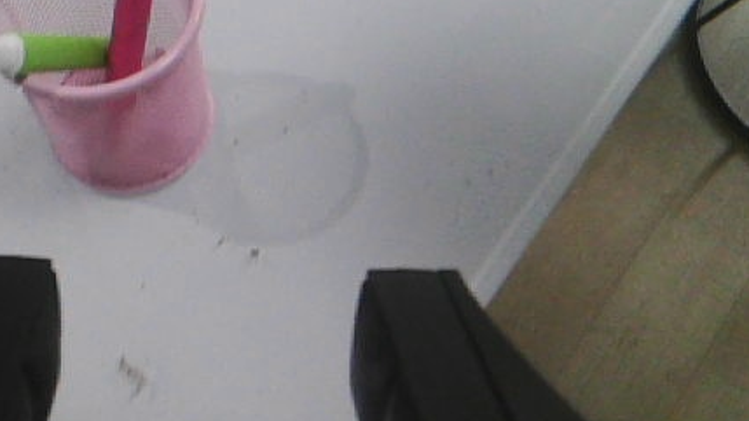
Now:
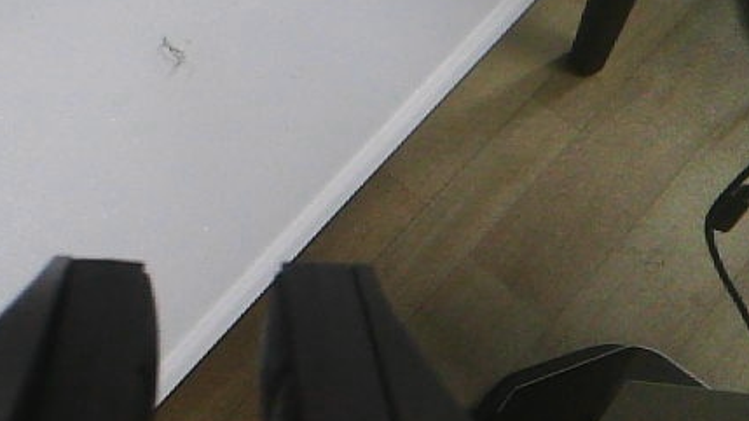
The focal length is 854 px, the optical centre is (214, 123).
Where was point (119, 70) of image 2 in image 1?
[77, 402]
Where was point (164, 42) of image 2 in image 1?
[123, 362]
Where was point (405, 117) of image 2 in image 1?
out of view
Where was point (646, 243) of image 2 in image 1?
[618, 323]
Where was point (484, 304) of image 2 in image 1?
hidden
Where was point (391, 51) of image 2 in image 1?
hidden
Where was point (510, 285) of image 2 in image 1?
hidden
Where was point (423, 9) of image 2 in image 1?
hidden
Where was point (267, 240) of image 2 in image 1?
out of view
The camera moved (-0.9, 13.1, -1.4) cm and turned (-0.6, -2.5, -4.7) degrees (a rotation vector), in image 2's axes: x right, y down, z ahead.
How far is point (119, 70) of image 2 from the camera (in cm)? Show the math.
Match in image 1: (77, 402)
Lens distortion: small
With the camera's turn undone = (77, 402) rotated by (0.6, 2.5, 4.7) degrees = (94, 380)
Parallax in y = 380 − 70 = 310 px
Pixels from centre = 380 − 123 = 257 px
Depth = (focal length × move down − pixels from centre × move ahead) ÷ parallax = (854 × 13.1 − 257 × (-1.4)) ÷ 310 = (11187.4 − (-359.8)) ÷ 310 = 11547.2 ÷ 310 = 37.2 cm
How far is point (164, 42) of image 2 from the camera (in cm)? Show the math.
Match in image 1: (123, 362)
Lens distortion: small
With the camera's turn undone = (123, 362) rotated by (0.6, 2.5, 4.7) degrees = (142, 345)
Parallax in y = 345 − 42 = 303 px
Pixels from centre = 345 − 123 = 222 px
Depth = (focal length × move down − pixels from centre × move ahead) ÷ parallax = (854 × 13.1 − 222 × (-1.4)) ÷ 303 = (11187.4 − (-310.8)) ÷ 303 = 11498.2 ÷ 303 = 37.9 cm
